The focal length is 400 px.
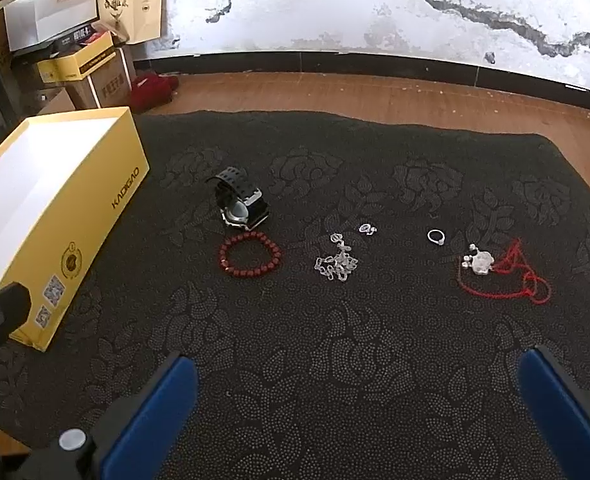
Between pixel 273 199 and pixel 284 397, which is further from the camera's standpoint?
pixel 273 199

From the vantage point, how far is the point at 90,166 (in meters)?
0.41

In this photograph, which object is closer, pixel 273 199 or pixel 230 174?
pixel 230 174

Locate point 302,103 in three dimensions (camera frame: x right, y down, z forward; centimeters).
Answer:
(1.8, -53.8, 150.5)

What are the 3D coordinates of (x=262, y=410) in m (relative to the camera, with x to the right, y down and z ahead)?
(-0.031, 0.143, 0.312)

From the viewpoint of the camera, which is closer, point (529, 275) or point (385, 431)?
point (385, 431)

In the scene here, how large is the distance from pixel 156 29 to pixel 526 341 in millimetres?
1836

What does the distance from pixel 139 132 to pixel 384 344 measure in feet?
1.74

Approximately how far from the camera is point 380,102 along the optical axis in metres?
1.47

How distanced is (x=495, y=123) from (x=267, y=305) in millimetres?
1348

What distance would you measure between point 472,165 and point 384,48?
4.133ft

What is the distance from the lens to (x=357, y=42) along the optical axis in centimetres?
154.0

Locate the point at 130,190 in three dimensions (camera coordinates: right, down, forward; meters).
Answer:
(-0.226, -0.066, 0.505)

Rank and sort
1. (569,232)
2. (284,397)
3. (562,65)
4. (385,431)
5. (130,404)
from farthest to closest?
(562,65) > (569,232) > (284,397) > (385,431) > (130,404)

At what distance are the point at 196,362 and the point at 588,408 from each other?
0.33 m

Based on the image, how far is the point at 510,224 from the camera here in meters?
0.42

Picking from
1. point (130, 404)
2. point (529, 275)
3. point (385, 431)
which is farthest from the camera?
point (529, 275)

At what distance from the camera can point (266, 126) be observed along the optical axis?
59.7 cm

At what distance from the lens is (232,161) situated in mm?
541

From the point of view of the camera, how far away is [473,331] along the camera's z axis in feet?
1.11

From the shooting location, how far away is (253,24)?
1571mm

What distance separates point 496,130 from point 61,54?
5.603 feet

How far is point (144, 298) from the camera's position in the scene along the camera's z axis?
40.2 centimetres
